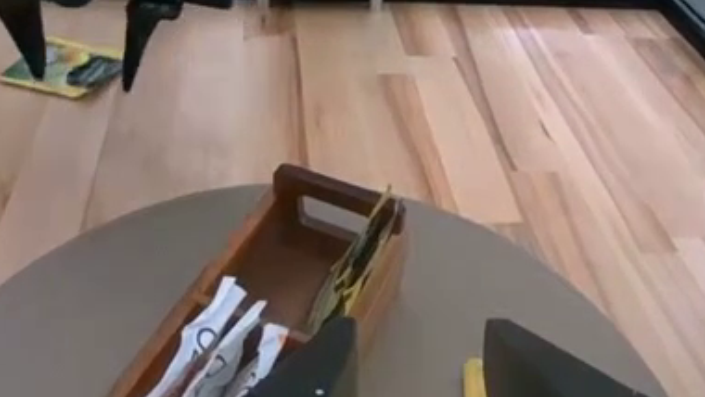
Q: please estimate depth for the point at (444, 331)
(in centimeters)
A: 31.7
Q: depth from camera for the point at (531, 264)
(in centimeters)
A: 35.7
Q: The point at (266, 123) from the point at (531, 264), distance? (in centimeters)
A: 21.3
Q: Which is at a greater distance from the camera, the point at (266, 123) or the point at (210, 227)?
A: point at (266, 123)
